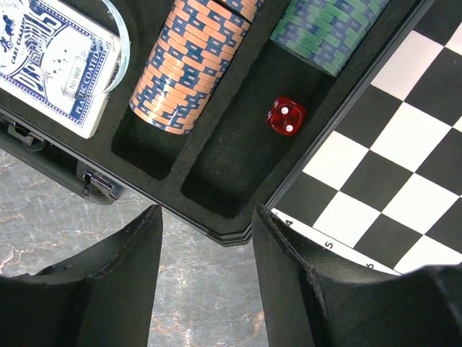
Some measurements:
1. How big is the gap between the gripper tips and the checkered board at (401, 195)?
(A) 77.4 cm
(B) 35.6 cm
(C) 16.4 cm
C
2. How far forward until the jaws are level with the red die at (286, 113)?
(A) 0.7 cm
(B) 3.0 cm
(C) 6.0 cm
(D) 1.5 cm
C
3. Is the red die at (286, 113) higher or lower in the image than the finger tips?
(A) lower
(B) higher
B
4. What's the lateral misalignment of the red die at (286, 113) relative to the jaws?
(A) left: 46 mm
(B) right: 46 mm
B
